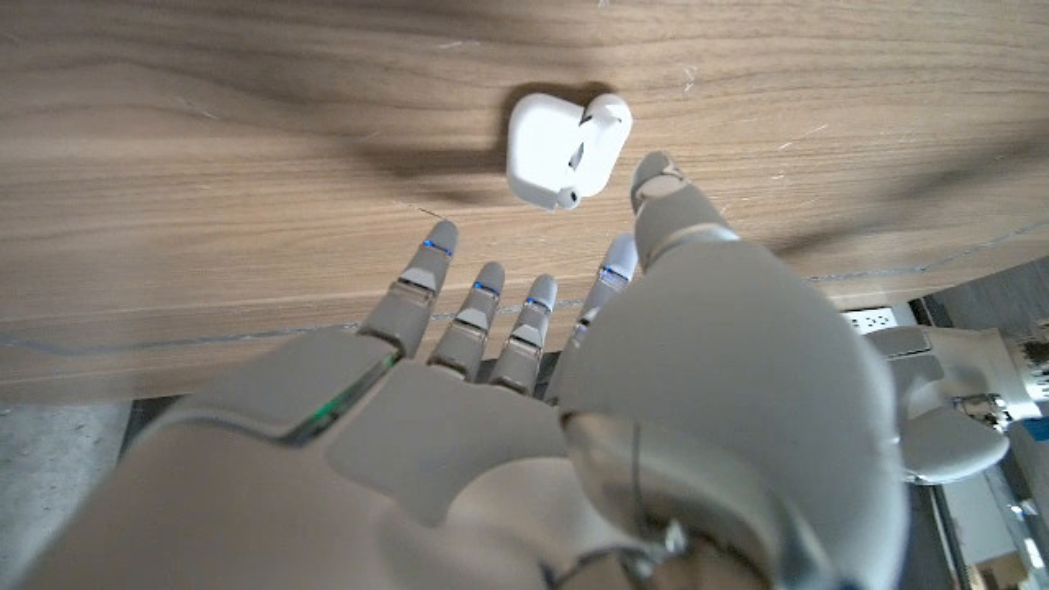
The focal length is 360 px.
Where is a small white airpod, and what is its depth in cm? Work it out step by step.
Position in the image: (566, 141)
Edge pixels: (508, 151), (620, 151)
Size in pixels = 620 - 508 = 112 px
Real size ≈ 5.3 cm
Distance = focal length * real size / size in pixels = 360 * 5.3 / 112 = 17.0 cm
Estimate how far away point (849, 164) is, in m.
0.250
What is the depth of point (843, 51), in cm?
16.6
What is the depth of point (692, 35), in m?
0.148
